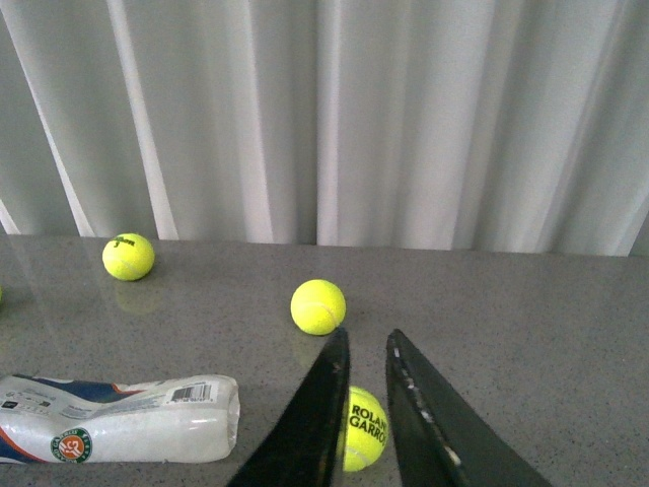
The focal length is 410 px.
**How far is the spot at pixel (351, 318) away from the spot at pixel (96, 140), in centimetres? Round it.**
49

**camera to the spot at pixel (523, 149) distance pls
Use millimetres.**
625

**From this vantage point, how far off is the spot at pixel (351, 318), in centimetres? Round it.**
53

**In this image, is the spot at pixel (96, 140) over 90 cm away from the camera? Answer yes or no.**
No

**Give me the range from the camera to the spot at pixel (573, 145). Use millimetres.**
593

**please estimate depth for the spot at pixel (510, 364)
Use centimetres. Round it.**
46

